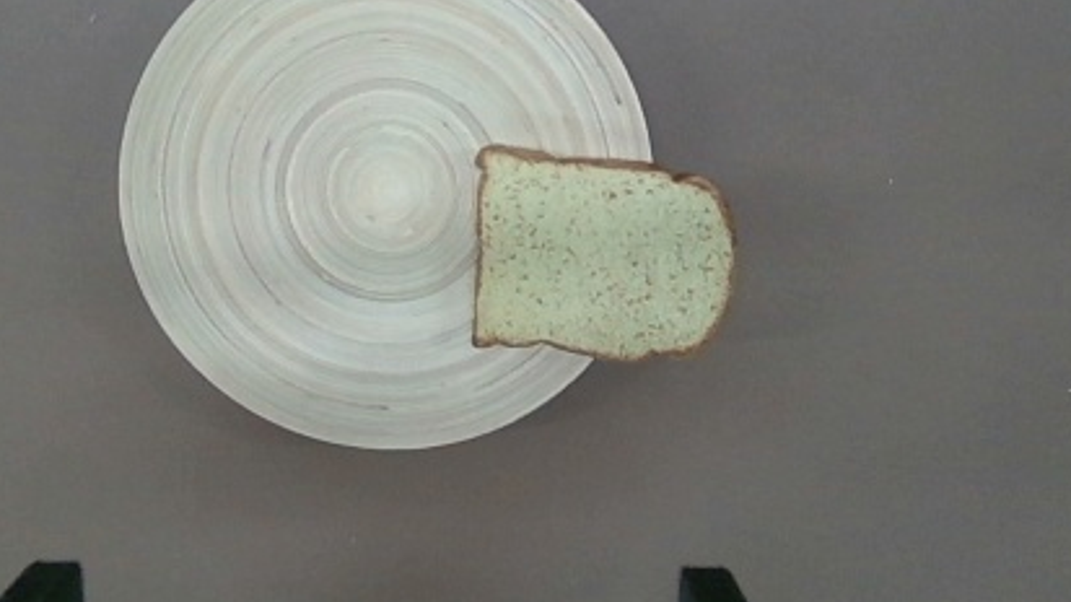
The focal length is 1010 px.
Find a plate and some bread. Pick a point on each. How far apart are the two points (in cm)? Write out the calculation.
Plate: pixel (322, 97), depth ≈ 57.1 cm
Bread: pixel (605, 252), depth ≈ 54.4 cm
Gap in the image plane ≈ 17.9 cm
Depth gap = 57.1 - 54.4 = 2.7 cm
Total distance = √(gap in the image plane² + depth gap²) = √(17.9² + 2.7²) = 18.1 cm
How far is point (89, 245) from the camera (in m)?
0.604
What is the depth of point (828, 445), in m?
0.623
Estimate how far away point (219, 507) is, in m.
0.636
